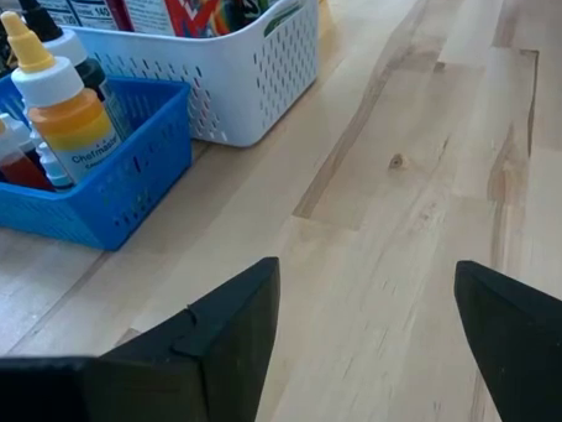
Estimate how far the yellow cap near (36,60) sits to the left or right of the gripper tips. left 152 millimetres
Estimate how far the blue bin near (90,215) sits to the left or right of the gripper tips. left 136 millimetres
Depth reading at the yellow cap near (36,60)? 189 millimetres
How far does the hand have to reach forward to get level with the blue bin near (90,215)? 95 millimetres
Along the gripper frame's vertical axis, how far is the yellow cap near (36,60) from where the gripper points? up 56 millimetres
